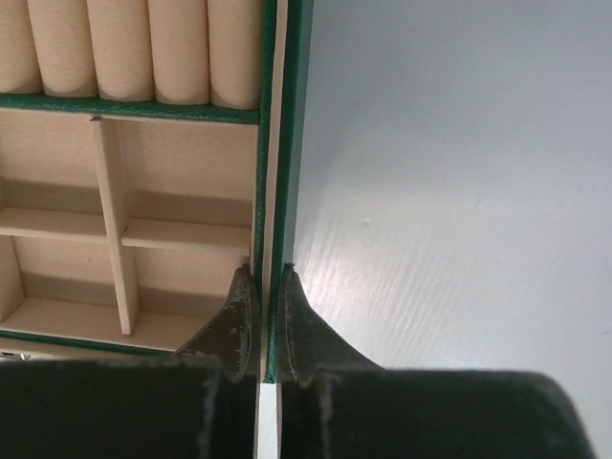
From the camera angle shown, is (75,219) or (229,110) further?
(75,219)

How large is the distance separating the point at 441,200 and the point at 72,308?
0.152m

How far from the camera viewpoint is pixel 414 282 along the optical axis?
192mm

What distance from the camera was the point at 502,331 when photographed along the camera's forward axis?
0.201 metres

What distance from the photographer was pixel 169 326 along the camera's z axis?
0.486ft

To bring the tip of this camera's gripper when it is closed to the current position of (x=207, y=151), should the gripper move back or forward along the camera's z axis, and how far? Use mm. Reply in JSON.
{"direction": "back", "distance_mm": 22}

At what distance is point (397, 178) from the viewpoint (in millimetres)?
171

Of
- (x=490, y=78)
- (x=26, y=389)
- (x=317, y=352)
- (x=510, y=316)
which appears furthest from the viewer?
(x=510, y=316)

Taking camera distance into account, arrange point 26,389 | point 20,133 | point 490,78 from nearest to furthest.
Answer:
point 26,389 → point 20,133 → point 490,78

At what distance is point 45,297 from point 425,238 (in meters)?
0.157

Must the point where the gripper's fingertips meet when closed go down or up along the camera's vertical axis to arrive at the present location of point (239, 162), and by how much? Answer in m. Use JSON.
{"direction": "up", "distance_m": 0.038}

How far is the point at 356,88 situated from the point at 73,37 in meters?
0.096

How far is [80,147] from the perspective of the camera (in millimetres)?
127

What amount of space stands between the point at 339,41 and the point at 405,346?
14.3 centimetres

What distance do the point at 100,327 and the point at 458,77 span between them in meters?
0.159

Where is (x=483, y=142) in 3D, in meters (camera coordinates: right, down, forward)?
(0.068, -0.033, 0.163)

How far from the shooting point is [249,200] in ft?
0.437

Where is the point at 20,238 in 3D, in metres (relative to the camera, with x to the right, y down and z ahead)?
(-0.104, 0.003, 0.141)

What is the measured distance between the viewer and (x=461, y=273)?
18.8cm

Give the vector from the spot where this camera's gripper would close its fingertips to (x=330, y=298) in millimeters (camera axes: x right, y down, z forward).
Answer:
(25, 16, 49)

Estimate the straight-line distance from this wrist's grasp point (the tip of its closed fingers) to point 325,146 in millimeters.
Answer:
57

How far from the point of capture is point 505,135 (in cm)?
16.2

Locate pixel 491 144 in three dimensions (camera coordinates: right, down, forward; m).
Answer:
(0.071, -0.032, 0.163)

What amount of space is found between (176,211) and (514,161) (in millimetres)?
130

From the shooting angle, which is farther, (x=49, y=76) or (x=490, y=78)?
(x=490, y=78)

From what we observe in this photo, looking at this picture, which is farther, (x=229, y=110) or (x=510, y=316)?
(x=510, y=316)

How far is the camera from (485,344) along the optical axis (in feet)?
0.671
